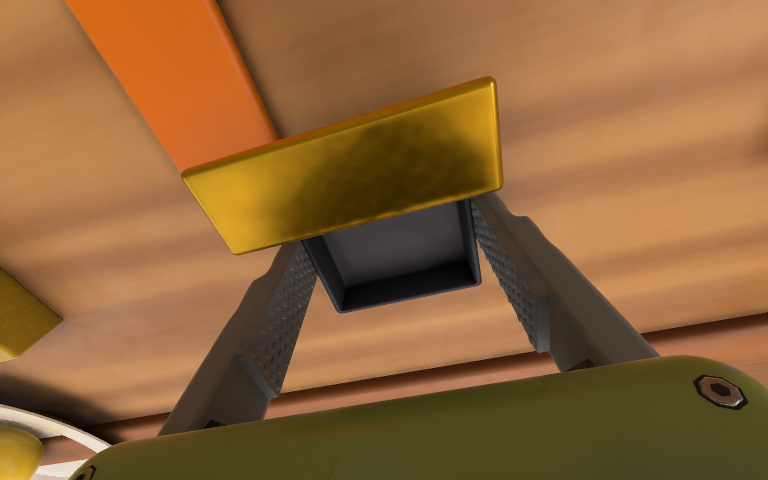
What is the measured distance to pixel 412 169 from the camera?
0.074 metres

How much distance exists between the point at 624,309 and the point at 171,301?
0.940 ft

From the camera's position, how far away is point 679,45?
113 millimetres

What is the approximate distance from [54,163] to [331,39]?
5.67 inches

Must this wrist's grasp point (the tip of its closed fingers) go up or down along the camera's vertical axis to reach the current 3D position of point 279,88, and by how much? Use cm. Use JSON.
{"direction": "up", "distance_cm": 5.7}

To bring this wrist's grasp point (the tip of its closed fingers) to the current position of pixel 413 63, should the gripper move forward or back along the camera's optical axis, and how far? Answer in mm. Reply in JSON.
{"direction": "back", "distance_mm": 30}

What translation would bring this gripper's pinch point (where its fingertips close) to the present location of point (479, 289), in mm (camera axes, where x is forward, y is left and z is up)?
(32, -56, -36)

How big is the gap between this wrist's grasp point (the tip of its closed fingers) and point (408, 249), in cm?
2.0

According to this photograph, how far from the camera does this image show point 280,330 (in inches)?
4.06

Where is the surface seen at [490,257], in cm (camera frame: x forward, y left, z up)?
(11.3, -4.1, -0.7)

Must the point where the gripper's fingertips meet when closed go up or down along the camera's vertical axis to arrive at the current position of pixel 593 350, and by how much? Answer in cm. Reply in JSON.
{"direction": "down", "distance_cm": 2.7}

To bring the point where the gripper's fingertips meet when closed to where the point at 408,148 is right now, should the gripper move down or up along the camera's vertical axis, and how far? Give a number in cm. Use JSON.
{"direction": "up", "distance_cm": 1.7}

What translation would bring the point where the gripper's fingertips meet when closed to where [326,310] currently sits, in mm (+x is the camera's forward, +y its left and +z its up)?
(42, 39, -51)

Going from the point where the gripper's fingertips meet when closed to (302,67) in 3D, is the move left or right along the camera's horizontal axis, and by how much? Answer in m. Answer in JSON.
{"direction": "left", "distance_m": 0.035}

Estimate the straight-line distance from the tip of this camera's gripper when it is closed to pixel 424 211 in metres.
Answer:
0.020

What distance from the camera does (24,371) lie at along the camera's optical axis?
22.4cm

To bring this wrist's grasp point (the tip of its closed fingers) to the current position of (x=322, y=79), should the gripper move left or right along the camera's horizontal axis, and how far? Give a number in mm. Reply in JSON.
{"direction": "left", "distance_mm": 27}

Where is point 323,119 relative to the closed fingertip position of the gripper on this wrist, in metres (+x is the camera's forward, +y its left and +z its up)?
(-0.019, 0.028, 0.047)

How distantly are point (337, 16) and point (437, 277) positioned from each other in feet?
0.405

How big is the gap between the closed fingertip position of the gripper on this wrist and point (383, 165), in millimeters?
73
